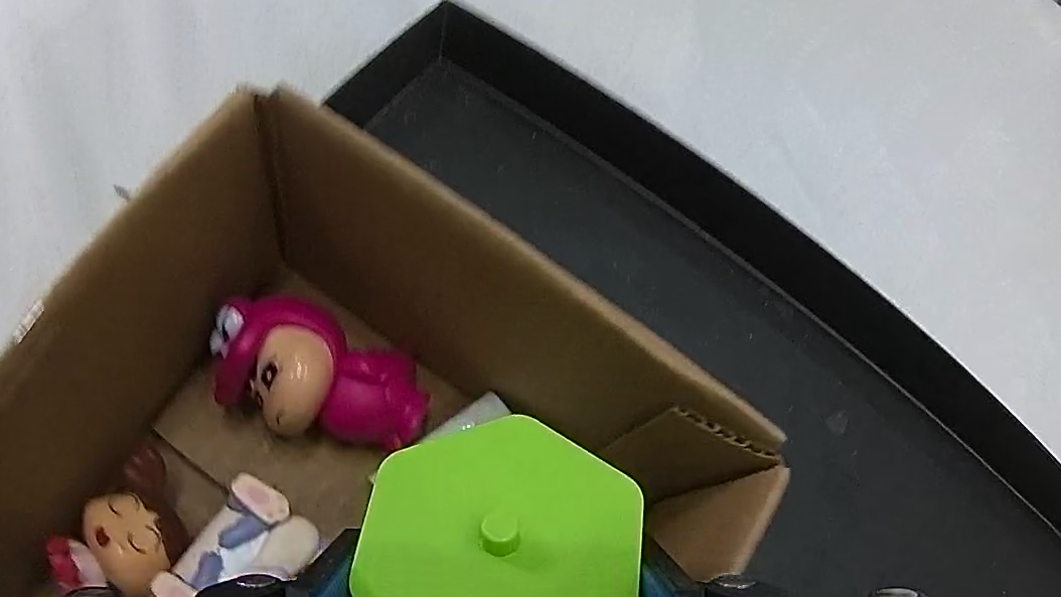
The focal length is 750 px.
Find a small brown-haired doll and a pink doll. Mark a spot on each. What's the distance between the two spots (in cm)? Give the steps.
Small brown-haired doll: pixel (136, 537), depth ≈ 19.0 cm
Pink doll: pixel (282, 350), depth ≈ 20.5 cm
Difference in the image plane ≈ 6.7 cm
Depth difference = 20.5 - 19.0 = 1.5 cm
Distance = sqrt(difference in the image plane^2 + depth difference^2) = sqrt(6.7^2 + 1.5^2) = 6.9 cm
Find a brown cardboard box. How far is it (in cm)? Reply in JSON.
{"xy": [276, 195], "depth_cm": 20.6}
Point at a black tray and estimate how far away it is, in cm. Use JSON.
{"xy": [919, 482], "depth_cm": 28.2}
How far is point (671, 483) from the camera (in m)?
0.209
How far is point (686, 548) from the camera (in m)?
0.183
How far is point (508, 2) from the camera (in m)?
0.325
